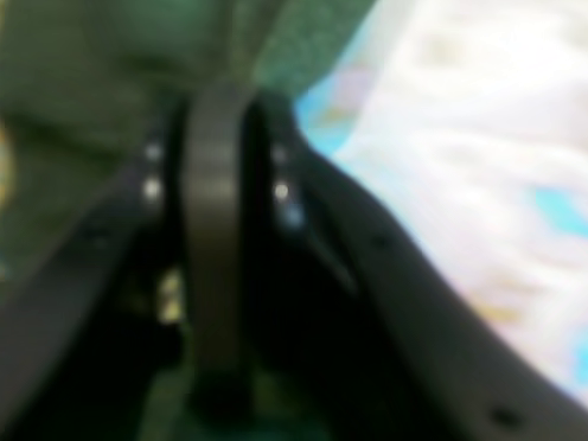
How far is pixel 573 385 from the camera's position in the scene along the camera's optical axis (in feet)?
0.513

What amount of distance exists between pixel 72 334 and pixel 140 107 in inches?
3.40

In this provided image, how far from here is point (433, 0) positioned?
15.8cm

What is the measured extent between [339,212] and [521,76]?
0.092m

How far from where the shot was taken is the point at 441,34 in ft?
0.519

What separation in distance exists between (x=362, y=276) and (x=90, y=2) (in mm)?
104

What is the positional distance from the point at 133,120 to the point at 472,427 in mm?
107

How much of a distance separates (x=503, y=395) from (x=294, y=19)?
0.103 m

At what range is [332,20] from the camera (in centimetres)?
14.9

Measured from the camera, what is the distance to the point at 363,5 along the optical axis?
0.500ft

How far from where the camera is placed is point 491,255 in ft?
0.515

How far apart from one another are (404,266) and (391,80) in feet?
0.293

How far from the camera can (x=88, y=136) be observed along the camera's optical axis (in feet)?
0.467

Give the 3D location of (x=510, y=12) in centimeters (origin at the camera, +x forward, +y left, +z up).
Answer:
(15.8, -5.1, 5.0)

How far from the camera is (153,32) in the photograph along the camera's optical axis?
0.469ft

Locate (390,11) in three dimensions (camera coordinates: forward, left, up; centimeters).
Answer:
(15.7, -2.3, 5.1)

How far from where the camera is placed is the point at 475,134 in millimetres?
158

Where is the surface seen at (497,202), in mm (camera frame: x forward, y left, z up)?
(157, -47, 5)
